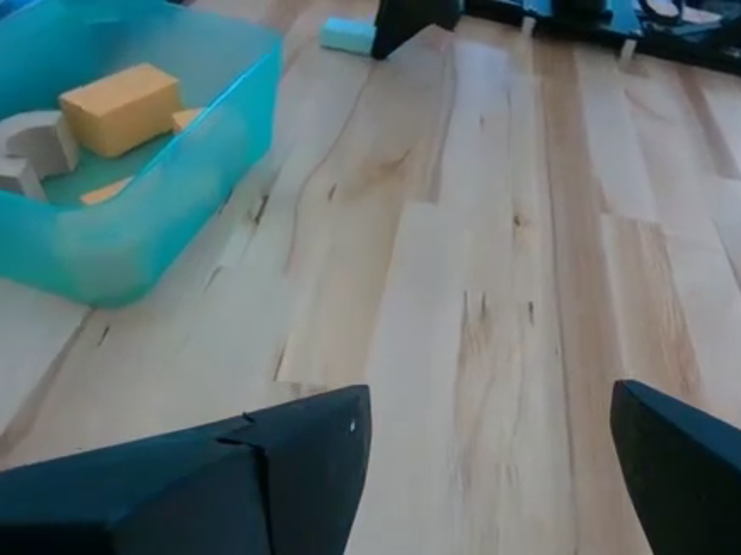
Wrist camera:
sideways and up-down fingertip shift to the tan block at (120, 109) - Left 0.195 m and up 0.058 m
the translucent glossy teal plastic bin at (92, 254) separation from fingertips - 0.198 m
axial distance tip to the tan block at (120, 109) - 0.237 m
